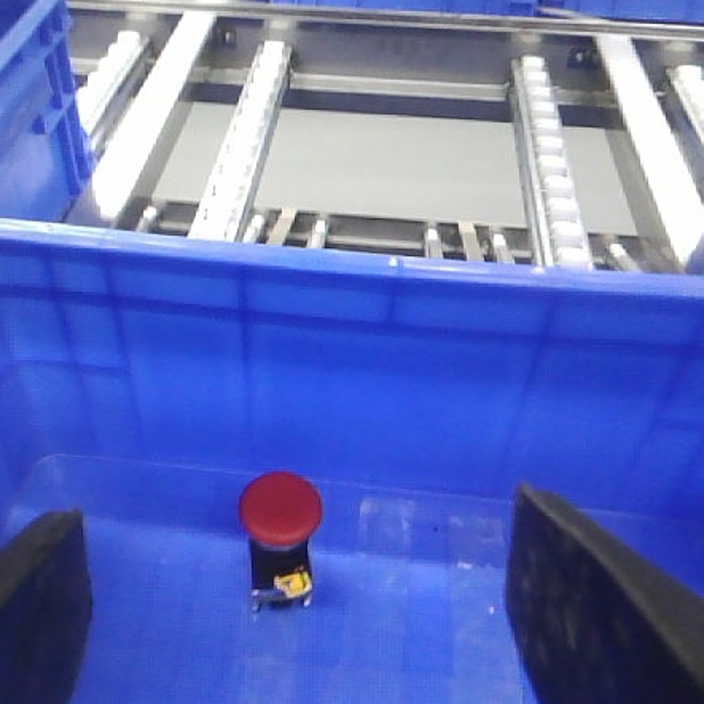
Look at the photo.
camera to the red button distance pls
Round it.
0.36 m
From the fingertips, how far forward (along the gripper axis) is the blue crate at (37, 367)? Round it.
0.29 m
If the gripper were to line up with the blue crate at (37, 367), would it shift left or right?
Left
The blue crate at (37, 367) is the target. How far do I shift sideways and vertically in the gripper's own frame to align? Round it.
Left by 0.13 m, down by 0.09 m
